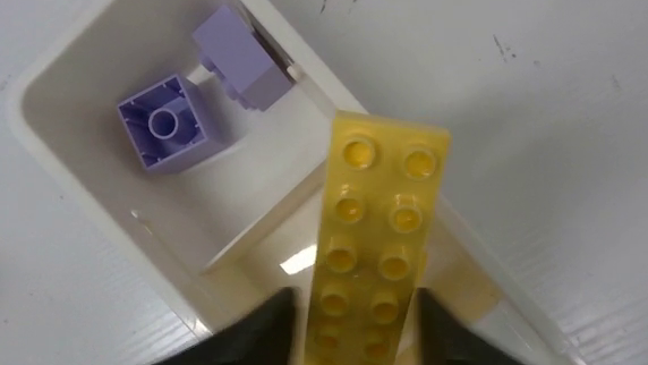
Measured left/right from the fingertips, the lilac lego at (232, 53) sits 5.1 cm left.
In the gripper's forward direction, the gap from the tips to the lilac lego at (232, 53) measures 9.0 cm.
